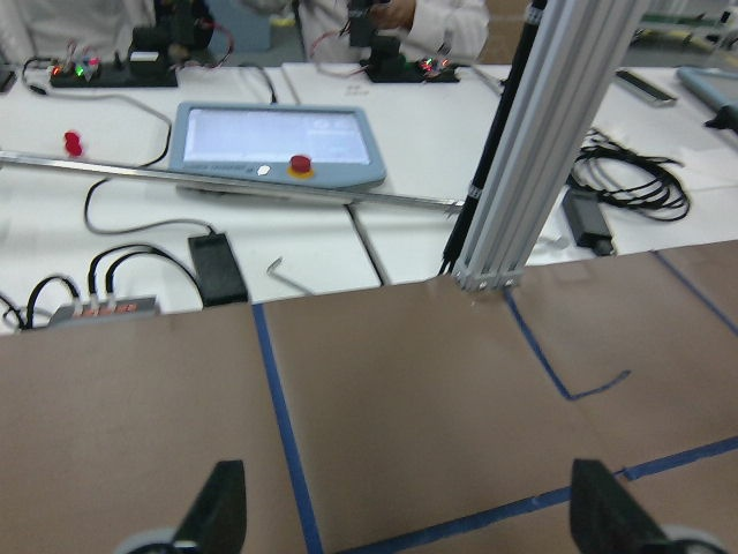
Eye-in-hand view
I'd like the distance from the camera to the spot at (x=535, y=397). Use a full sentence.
From where the picture was taken, the spot at (x=535, y=397) is about 0.467 m away.
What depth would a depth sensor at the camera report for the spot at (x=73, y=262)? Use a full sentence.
In camera coordinates, the spot at (x=73, y=262) has a depth of 0.588 m.
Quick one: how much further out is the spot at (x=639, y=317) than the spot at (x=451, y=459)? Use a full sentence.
Depth-wise, the spot at (x=639, y=317) exceeds the spot at (x=451, y=459) by 0.145 m.
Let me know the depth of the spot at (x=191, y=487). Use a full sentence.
The depth at the spot at (x=191, y=487) is 0.369 m.
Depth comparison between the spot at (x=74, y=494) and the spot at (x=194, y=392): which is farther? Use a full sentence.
Checking the spot at (x=74, y=494) against the spot at (x=194, y=392), the farther from the camera turns out to be the spot at (x=194, y=392).
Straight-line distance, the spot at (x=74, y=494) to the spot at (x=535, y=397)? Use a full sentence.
The spot at (x=74, y=494) and the spot at (x=535, y=397) sit about 0.361 m from each other.
